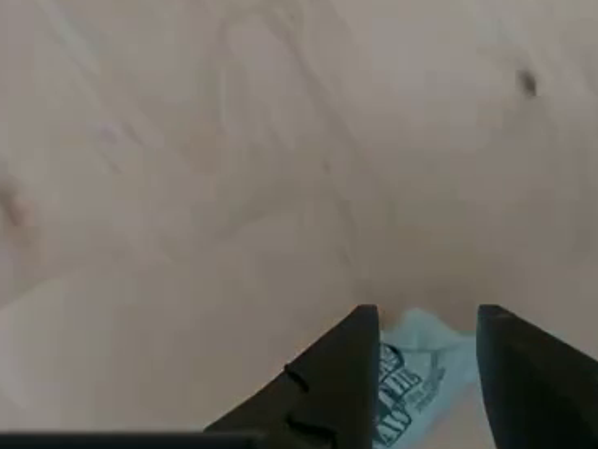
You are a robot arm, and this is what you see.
(1) What distance is the point at 316,269 from the camera at?
Solution: roughly 0.128 meters
(2) So how far away from us is the point at 135,344 in this picture?
Solution: roughly 0.137 meters
(3) i need the depth for the point at 156,100
Solution: roughly 0.131 meters
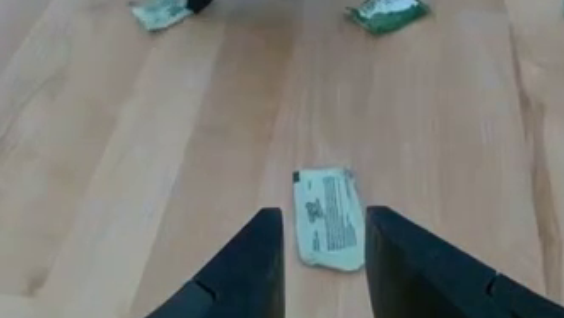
(4) What distance is the point at 546,43 from the camera at?
Solution: roughly 0.352 meters
(5) So how far away from us is the point at 99,75 in this picture?
Solution: roughly 0.352 meters
(6) i need the depth for the point at 291,235
Solution: roughly 0.276 meters
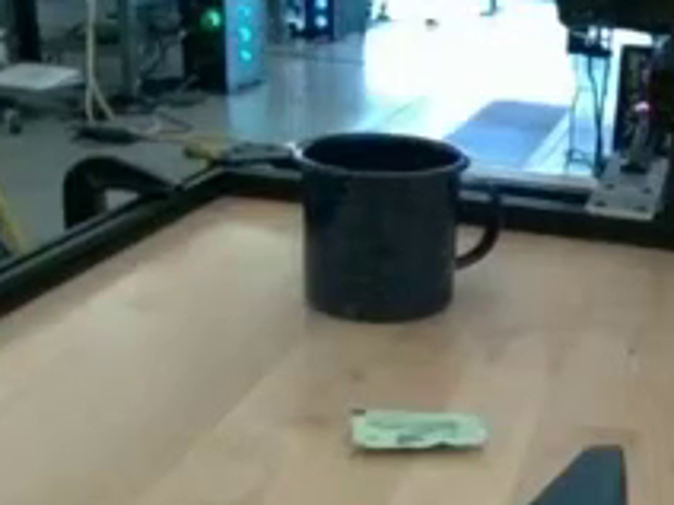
(7) What distance is the point at 4,115 from the camera at?
Solution: roughly 4.381 meters
(8) So how far away from us is the point at 103,277 in this picture?
Solution: roughly 0.671 meters
(9) i need the depth for the point at 481,443
Solution: roughly 0.464 meters
